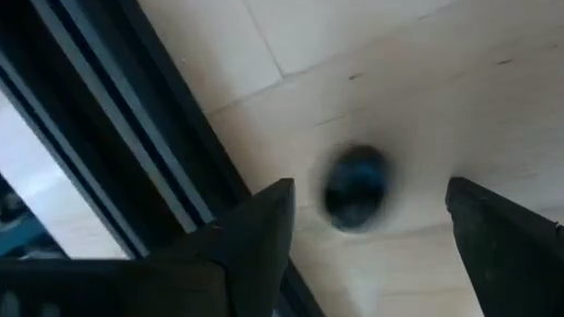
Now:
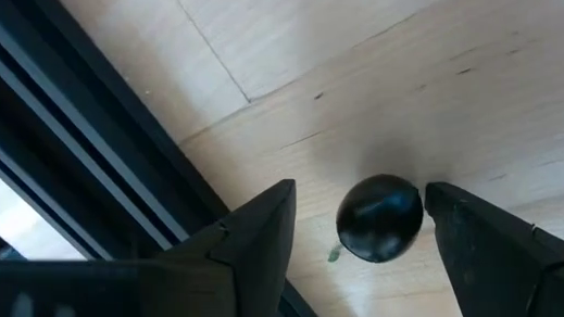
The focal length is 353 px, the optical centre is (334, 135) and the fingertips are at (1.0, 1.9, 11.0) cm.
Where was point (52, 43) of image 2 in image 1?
[104, 3]
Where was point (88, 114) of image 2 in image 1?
[128, 75]
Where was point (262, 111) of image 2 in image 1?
[295, 88]
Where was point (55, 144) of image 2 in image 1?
[90, 105]
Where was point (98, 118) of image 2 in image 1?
[136, 80]
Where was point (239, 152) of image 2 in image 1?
[266, 128]
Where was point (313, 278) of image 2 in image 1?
[320, 268]
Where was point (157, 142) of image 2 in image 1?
[186, 111]
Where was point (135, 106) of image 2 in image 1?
[171, 74]
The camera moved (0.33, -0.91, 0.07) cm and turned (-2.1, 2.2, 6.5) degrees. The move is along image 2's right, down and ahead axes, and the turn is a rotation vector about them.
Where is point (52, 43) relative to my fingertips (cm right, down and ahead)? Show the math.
In image 1: (104, 3)
Lens distortion: small
With the camera's turn undone = (104, 3) rotated by (2.1, -2.2, -6.5) degrees = (66, 13)
Parallax in y = 13 - 43 = -30 px
Pixels from centre = 13 - 135 = -122 px
Depth = (focal length * move down - pixels from centre * move ahead) / parallax = (353 * (-0.91) - (-122) * 0.07) / (-30) = (-321.23 - (-8.54)) / (-30) = -312.69 / (-30) = 10.4 cm
Right of the camera = (x - centre x) * depth / focal length = (52 - 334) * 10.4 / 353 = -8.3 cm
Down from the camera = (y - centre y) * depth / focal length = (43 - 135) * 10.4 / 353 = -2.7 cm
From the fingertips = (right, down, depth) - fingertips = (-8.3, -2.7, 10.4) - (1.0, 1.9, 11.0) = (-9.3, -4.6, -0.6) cm
Between the fingers? no
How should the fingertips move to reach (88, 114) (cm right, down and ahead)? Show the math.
In image 1: (128, 75)
Lens distortion: small
With the camera's turn undone = (128, 75) rotated by (2.1, -2.2, -6.5) degrees = (102, 85)
Parallax in y = 85 - 114 = -29 px
Pixels from centre = 85 - 135 = -50 px
Depth = (focal length * move down - pixels from centre * move ahead) / parallax = (353 * (-0.91) - (-50) * 0.07) / (-29) = (-321.23 - (-3.5)) / (-29) = -317.73 / (-29) = 11.0 cm
Right of the camera = (x - centre x) * depth / focal length = (88 - 334) * 11.0 / 353 = -7.7 cm
Down from the camera = (y - centre y) * depth / focal length = (114 - 135) * 11.0 / 353 = -0.7 cm
From the fingertips = (right, down, depth) - fingertips = (-7.7, -0.7, 11.0) - (1.0, 1.9, 11.0) = (-8.7, -2.6, 0.0) cm
Between the fingers? no
